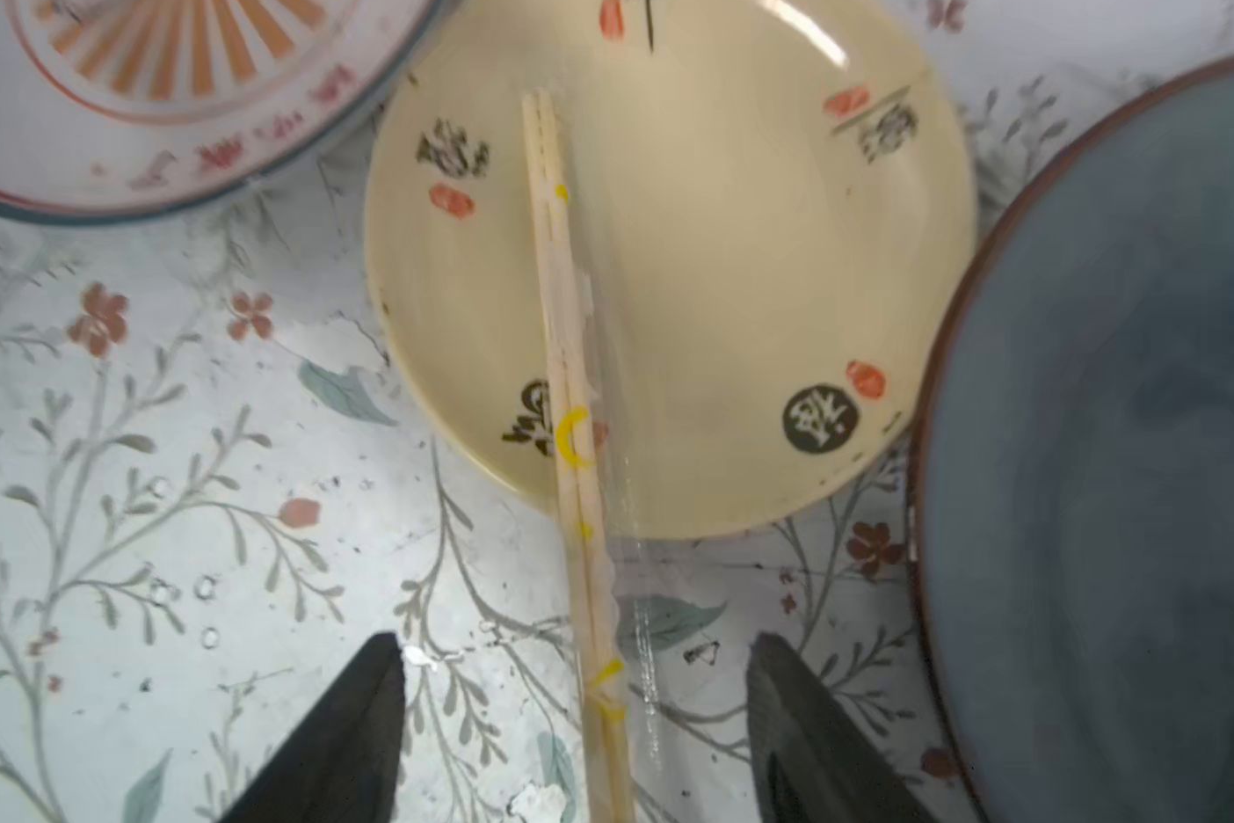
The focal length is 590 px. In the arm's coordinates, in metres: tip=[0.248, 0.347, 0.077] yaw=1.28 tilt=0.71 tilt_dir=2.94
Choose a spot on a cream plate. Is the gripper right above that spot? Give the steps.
Cream plate: at (766, 132)
Where the gripper would land: (596, 605)
Gap right in the picture ≈ 0.048 m
Gap up in the picture ≈ 0.118 m
Picture right, in the arm's axes = (cos(yaw), sin(yaw)) = (cos(1.28), sin(1.28)) = (0.287, 0.958)
Picture up, in the arm's axes = (-sin(yaw), cos(yaw)) = (-0.958, 0.287)
Move = gap right × picture right + gap up × picture up = 0.048 × (0.287, 0.958) + 0.118 × (-0.958, 0.287) = (-0.099, 0.080) m
Goal = tip + move = (0.248, 0.347) + (-0.099, 0.080) = (0.149, 0.427) m
Distance to move = √((-0.099)² + 0.080²) = 0.127 m
Lined up (within 0.02 m)? 0.127 ≥ 0.02, so no
